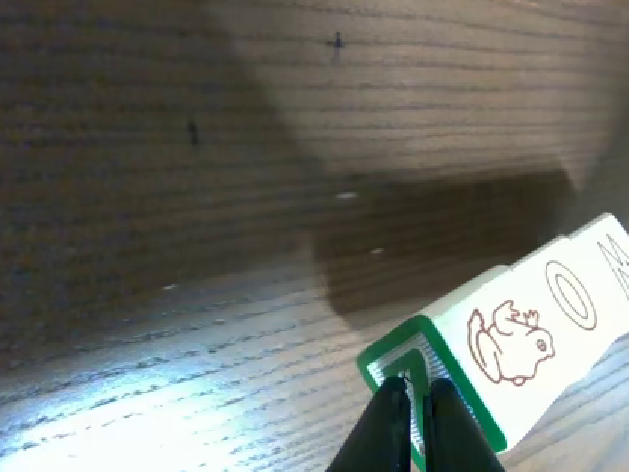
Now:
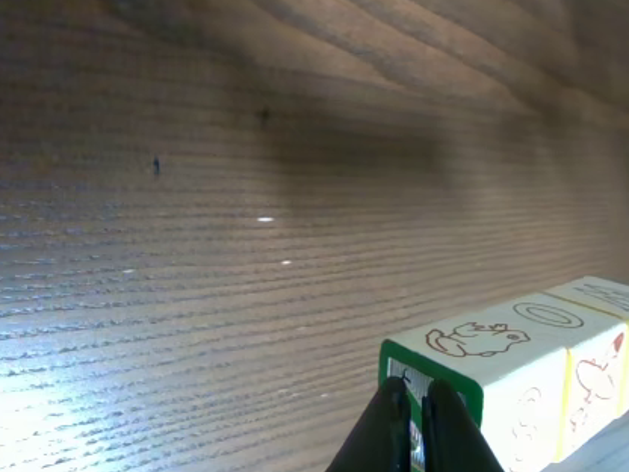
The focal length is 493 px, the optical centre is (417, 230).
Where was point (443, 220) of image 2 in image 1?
[566, 174]
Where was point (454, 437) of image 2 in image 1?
on the gripper
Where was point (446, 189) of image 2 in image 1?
[568, 133]
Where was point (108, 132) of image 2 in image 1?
[115, 84]
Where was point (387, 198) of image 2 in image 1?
[500, 152]
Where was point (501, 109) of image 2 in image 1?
out of view
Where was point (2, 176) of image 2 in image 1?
out of view
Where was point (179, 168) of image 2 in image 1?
[225, 131]
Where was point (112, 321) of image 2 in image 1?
[158, 358]
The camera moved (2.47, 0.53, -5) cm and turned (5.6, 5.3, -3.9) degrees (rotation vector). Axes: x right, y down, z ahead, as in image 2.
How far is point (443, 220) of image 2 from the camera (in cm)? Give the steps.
In image 1: (566, 174)
Lens distortion: small
Without the rotation = (566, 174) rotated by (-5.6, -5.3, 3.9) degrees = (519, 232)
Disparity in x = 519 - 443 = 76 px
Pixels from centre = 519 - 417 = 102 px
Depth = (focal length · move right - pixels from centre · move ahead) / disparity = (493 · 2.47 - 102 · (-5)) / 76 = (1217.71 - (-510)) / 76 = 1727.71 / 76 = 22.7 cm
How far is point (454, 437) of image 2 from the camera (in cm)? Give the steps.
In image 1: it moves with the camera, so can't triangulate
Estimated depth ≈ 6.9 cm
